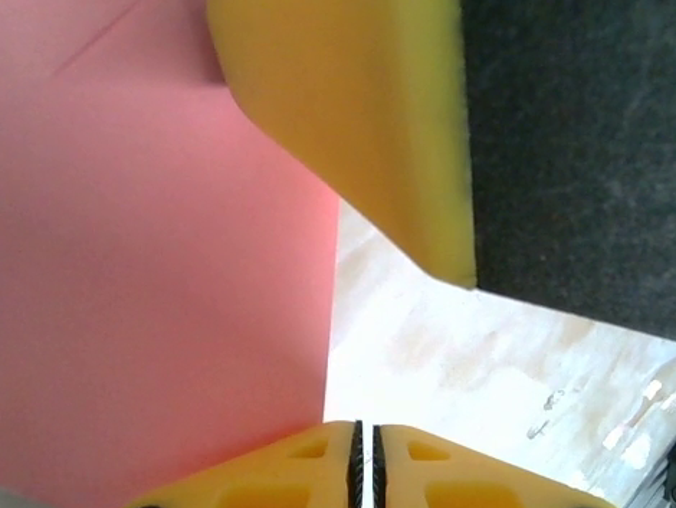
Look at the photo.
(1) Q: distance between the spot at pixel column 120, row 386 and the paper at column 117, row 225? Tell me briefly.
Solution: Approximately 2.3 centimeters.
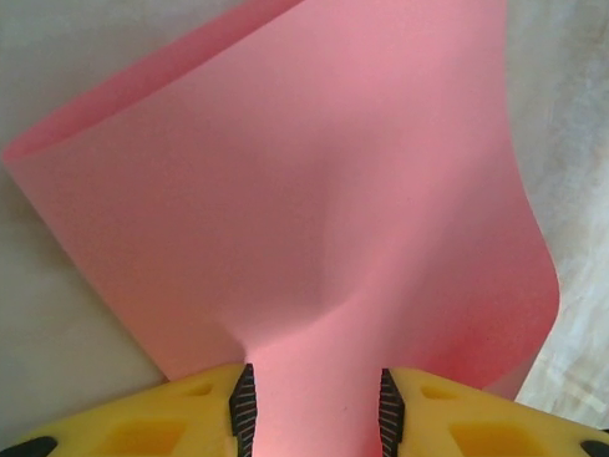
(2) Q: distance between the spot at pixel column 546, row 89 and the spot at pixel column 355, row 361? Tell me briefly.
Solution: Approximately 9.2 centimeters.
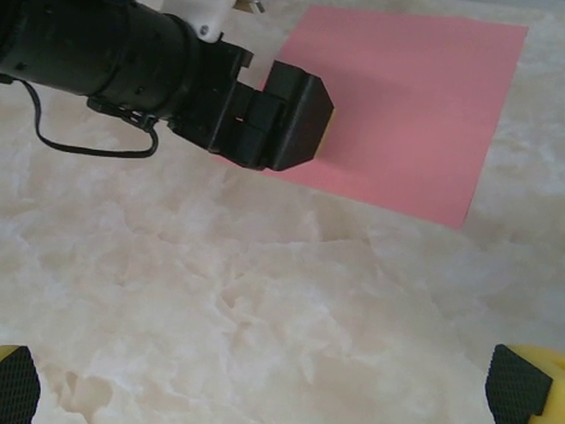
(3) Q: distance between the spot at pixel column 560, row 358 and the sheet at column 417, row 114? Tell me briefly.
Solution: Approximately 29.7 centimeters.
